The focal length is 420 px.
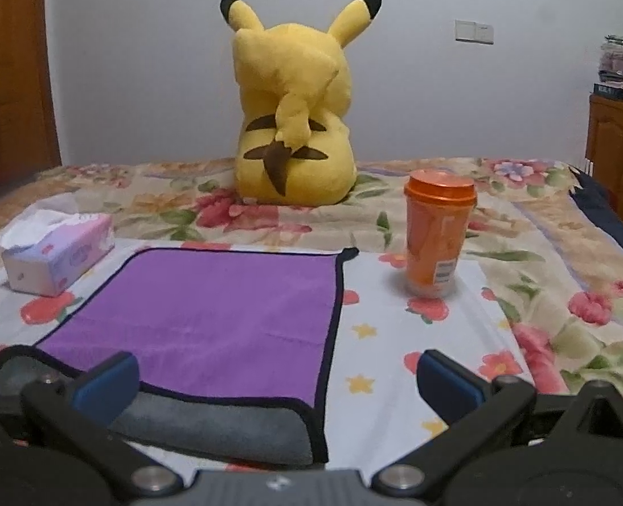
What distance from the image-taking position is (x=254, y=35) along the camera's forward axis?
694mm

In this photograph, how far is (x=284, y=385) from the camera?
1.124 feet

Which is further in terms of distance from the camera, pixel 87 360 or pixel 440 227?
pixel 440 227

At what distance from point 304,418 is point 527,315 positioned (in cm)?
33.4

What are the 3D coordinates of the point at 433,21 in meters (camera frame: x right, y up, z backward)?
(0.518, 0.955, -1.509)

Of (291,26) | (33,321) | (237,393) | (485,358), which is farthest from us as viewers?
(291,26)

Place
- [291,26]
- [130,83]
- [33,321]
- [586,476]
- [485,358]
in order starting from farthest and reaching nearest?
[130,83]
[291,26]
[33,321]
[485,358]
[586,476]

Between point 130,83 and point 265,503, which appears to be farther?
point 130,83

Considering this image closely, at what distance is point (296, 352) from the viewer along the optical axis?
15.02 inches

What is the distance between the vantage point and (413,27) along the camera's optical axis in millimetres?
1530

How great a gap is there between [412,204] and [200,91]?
154.4 cm

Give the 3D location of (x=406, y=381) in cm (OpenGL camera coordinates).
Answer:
(8.4, -11.2, -35.2)

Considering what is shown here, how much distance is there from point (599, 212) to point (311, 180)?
659mm

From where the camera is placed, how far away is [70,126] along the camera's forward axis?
181.7 cm

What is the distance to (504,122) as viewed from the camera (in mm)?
1656

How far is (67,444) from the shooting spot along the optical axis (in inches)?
2.43

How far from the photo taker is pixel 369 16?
0.794 metres

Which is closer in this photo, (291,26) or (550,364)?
(550,364)

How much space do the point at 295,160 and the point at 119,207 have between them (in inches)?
15.51

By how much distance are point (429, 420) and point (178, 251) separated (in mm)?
410

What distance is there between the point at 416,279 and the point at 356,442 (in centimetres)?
23.6

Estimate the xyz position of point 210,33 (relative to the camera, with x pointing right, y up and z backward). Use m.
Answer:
(-0.417, 0.946, -1.598)

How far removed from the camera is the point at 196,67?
1.669m
